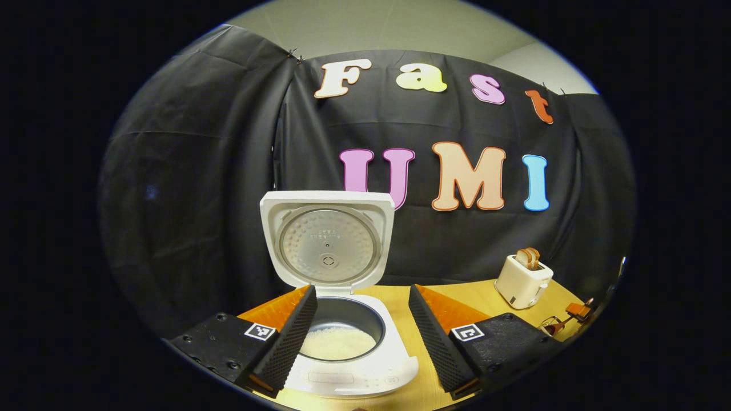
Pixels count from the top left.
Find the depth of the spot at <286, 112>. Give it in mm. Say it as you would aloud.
six hundred fifty millimetres
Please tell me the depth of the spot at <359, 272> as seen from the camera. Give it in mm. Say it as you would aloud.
three hundred forty-two millimetres
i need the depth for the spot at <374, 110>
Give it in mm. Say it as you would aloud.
six hundred fifty-nine millimetres
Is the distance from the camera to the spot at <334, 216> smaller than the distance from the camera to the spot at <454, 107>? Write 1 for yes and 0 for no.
1
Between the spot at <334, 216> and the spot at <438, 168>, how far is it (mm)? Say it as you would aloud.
five hundred millimetres
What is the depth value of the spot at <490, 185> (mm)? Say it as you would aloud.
five hundred ninety-three millimetres
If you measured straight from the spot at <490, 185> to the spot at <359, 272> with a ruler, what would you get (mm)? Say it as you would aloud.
six hundred seventeen millimetres
